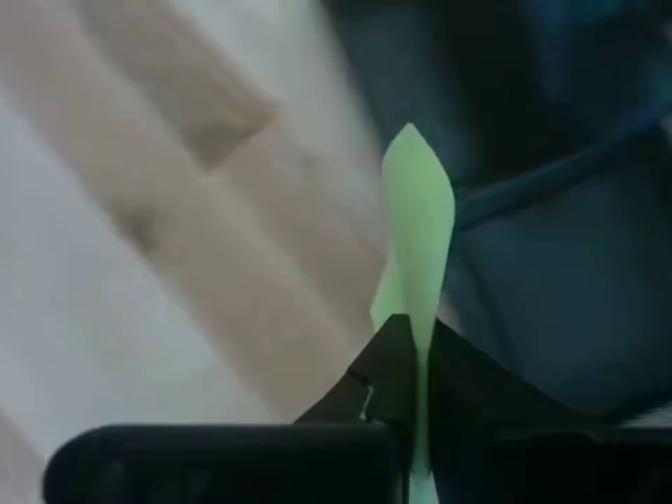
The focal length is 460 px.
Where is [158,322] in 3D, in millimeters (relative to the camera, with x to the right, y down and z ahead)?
(-72, 29, 192)

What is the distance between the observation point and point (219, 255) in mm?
189

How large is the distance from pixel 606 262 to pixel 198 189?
0.543ft

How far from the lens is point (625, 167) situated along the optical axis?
0.548 ft

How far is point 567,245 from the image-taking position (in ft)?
0.563

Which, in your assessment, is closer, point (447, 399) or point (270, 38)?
point (447, 399)

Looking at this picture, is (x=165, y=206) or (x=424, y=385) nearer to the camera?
(x=424, y=385)

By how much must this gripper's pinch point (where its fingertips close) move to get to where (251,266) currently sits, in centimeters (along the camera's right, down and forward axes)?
(-5.3, -1.3, 8.0)

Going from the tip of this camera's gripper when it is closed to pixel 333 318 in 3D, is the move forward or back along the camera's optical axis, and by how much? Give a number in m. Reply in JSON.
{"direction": "forward", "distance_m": 0.076}

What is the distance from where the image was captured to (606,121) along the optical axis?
166mm

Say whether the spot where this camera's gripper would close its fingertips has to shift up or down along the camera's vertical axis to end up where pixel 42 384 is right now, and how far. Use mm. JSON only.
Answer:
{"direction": "down", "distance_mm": 36}

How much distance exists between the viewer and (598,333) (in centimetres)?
17.1

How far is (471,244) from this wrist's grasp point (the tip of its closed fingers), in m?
0.079

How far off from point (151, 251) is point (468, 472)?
16.1 cm

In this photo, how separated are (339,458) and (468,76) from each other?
171 mm

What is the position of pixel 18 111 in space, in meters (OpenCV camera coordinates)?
(-0.130, -0.058, 0.197)

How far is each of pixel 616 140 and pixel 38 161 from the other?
0.762 ft

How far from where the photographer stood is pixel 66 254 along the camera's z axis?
0.642 ft

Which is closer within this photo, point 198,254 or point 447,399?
point 447,399

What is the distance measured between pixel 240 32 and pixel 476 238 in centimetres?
12.6

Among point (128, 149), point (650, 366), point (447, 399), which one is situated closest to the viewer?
point (447, 399)

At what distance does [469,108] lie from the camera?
0.175 metres

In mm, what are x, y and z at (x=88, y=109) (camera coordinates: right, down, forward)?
(-101, -58, 194)

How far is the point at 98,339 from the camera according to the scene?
19.5 cm

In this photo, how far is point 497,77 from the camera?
0.568 feet

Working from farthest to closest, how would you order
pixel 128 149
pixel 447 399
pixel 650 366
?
pixel 128 149, pixel 650 366, pixel 447 399

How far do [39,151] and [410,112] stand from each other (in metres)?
0.153
